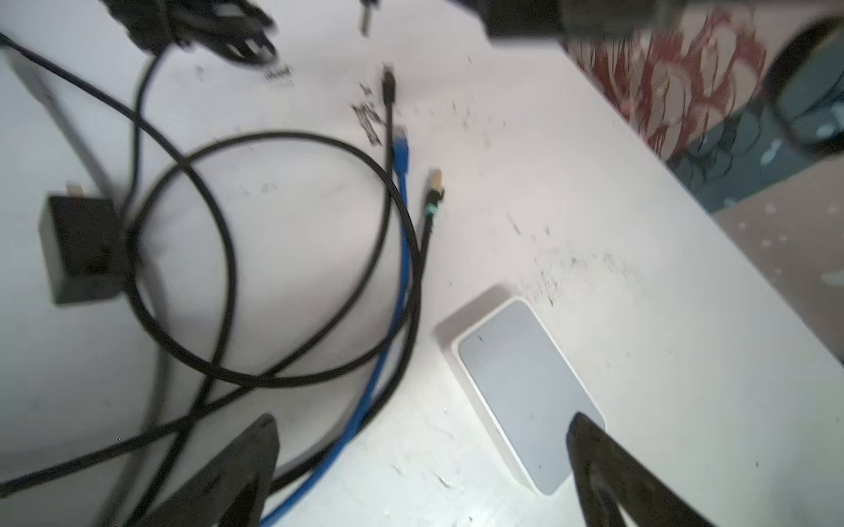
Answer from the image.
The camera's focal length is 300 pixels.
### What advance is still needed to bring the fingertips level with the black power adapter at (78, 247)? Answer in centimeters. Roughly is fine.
9cm.

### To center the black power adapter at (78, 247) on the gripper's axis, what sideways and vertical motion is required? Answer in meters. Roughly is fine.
0.18m left / 0.02m up.

